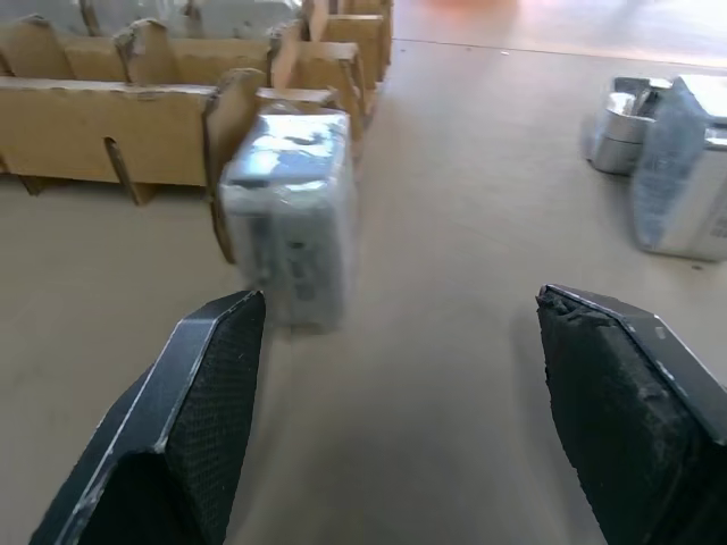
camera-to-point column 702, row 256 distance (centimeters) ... 13
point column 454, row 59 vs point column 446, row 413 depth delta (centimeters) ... 16
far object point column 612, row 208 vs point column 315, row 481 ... point column 612, row 208
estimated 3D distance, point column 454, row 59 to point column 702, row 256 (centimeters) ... 18
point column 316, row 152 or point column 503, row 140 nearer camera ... point column 316, row 152
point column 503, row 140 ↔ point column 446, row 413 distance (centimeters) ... 13
